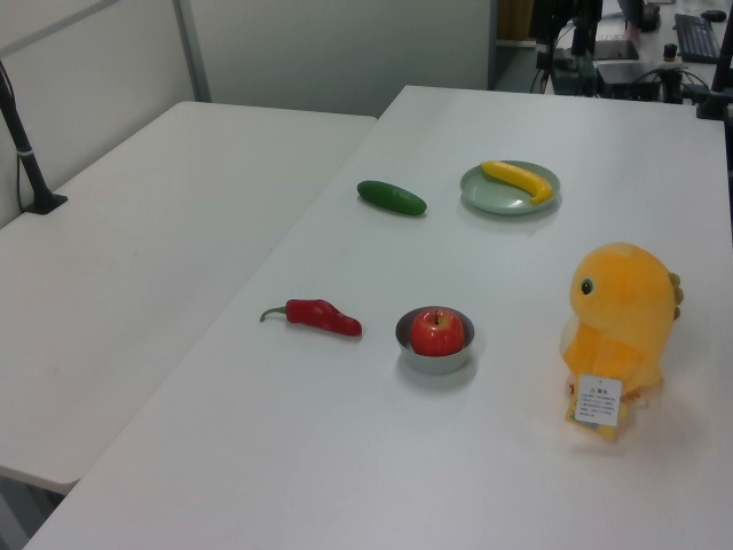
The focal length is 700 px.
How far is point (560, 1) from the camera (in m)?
0.95
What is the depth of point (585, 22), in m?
1.01
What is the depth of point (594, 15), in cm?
102.3
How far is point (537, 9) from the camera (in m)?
0.94
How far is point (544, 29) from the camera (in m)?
0.94
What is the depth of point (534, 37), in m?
0.96
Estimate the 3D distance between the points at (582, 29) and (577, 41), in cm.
1.9
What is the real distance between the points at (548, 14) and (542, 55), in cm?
6.1
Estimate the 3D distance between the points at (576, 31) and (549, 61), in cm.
9.6
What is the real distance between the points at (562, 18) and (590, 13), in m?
0.07
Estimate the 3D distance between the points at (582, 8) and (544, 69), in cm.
9.8
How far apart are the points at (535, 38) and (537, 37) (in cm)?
0.4
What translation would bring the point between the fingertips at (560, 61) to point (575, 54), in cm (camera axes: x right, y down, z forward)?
2.9, -1.8, 2.5
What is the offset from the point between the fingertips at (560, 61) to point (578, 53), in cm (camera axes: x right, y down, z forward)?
3.3, -1.8, 2.1
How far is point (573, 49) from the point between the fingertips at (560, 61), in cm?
4.4
